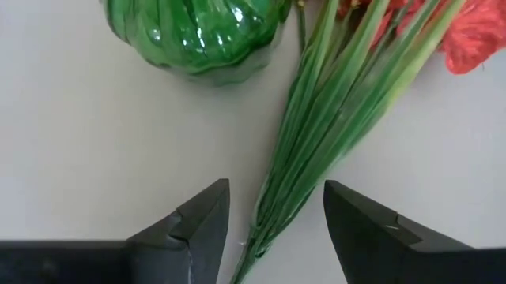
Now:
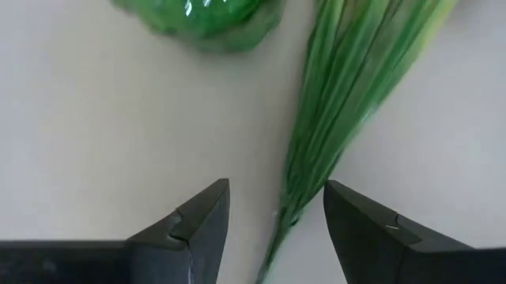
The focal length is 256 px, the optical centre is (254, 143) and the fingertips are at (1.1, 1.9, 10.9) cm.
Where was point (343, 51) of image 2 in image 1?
[320, 101]
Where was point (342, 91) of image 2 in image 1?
[316, 137]
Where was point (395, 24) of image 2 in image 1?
[366, 85]
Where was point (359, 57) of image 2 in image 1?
[333, 109]
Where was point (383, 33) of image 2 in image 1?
[355, 92]
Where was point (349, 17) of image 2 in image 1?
[327, 74]
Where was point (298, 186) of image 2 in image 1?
[268, 219]
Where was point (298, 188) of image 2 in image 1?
[268, 221]
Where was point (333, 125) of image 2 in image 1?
[305, 166]
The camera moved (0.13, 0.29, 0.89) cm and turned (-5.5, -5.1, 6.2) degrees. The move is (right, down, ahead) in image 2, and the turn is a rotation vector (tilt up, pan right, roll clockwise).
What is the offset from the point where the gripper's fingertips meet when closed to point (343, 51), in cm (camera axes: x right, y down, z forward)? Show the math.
Match in image 1: (320, 101)
Lens distortion: small
Corrected for the turn = (320, 101) rotated by (5.5, 5.1, -6.2) degrees = (340, 65)
Shift in y = 65 - 51 = 14 px
Pixels from centre = 65 - 143 = -78 px
Depth = (focal length * move down - pixels from centre * move ahead) / shift = (256 * 0.29 - (-78) * 0.89) / 14 = (74.24 - (-69.42)) / 14 = 143.66 / 14 = 10.3 cm
Right of the camera = (x - centre x) * depth / focal length = (343 - 254) * 10.3 / 256 = 3.6 cm
Down from the camera = (y - centre y) * depth / focal length = (51 - 143) * 10.3 / 256 = -3.7 cm
Offset = (right, down, depth) - fingertips = (3.6, -3.7, 10.3) - (1.1, 1.9, 10.9) = (2.5, -5.6, -0.6) cm
Would closing now pinch that exact spot? no
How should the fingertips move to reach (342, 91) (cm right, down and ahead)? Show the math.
Match in image 1: (316, 137)
Lens distortion: small, but there's too little parallax to triangulate reliably
Estimated depth: about 10.1 cm
Right of the camera = (x - centre x) * depth / focal length = (342 - 254) * 10.1 / 256 = 3.5 cm
Down from the camera = (y - centre y) * depth / focal length = (91 - 143) * 10.1 / 256 = -2.1 cm
Offset = (right, down, depth) - fingertips = (3.5, -2.1, 10.1) - (1.1, 1.9, 10.9) = (2.4, -4.0, -0.8) cm
Would closing now pinch that exact spot? no
